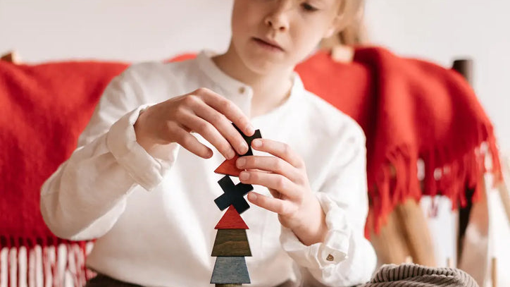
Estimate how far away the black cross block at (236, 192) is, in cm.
94.5
